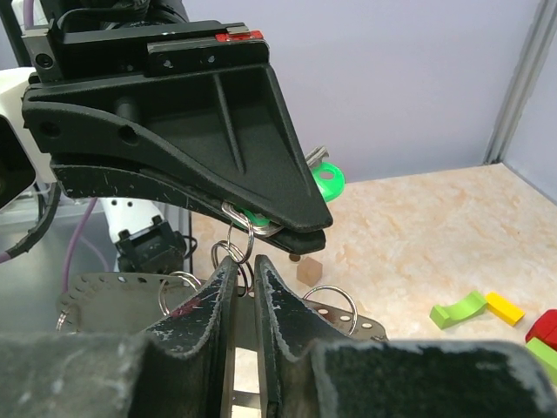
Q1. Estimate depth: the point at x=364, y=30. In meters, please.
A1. 0.696 m

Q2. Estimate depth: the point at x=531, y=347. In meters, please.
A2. 0.488 m

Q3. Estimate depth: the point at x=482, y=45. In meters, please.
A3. 0.764 m

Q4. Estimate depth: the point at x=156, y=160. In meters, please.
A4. 0.143 m

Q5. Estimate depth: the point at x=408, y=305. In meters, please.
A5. 0.572 m

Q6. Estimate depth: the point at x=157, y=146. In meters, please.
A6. 0.138 m

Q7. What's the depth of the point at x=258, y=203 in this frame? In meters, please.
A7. 0.131 m

